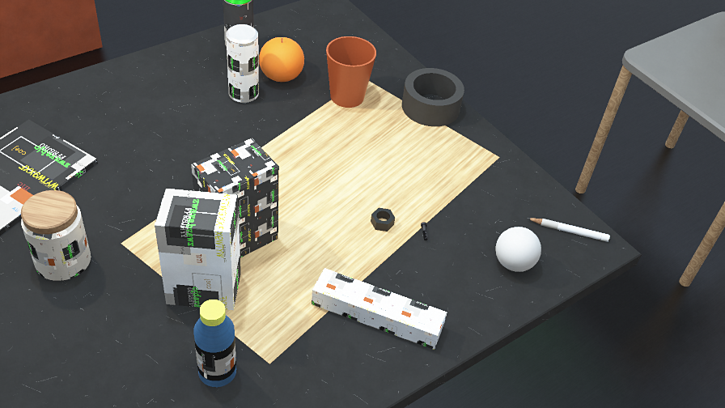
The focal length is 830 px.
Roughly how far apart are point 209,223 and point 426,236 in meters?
0.371

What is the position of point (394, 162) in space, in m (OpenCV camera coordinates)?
(0.054, -0.070, 1.385)

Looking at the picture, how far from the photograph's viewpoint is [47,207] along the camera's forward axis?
110.3 centimetres

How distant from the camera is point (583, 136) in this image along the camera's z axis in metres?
2.481

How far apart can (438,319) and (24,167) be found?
0.687 metres

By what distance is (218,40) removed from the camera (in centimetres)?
157.7

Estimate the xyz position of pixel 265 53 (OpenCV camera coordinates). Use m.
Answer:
(-0.171, -0.265, 1.460)

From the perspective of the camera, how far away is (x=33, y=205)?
1.104 metres

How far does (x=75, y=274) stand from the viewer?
1.159 m

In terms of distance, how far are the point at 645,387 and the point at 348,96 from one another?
1.006m

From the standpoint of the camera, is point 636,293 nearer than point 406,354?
No

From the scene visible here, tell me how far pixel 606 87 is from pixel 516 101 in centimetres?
32.4

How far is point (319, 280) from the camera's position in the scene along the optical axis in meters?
1.155

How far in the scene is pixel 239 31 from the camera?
1.377m

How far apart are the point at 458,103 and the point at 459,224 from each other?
0.831 ft

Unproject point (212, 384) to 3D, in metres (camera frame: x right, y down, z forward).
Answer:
(-0.193, 0.231, 1.062)

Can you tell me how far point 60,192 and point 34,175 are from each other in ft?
0.621

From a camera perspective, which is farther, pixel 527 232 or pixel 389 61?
pixel 389 61

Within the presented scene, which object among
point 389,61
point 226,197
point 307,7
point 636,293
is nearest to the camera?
point 226,197

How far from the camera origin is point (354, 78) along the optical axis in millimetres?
1413

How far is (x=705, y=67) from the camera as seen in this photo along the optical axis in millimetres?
1980

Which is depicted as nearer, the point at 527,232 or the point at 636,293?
the point at 527,232

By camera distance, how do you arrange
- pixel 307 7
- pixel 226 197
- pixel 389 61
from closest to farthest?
pixel 226 197, pixel 389 61, pixel 307 7
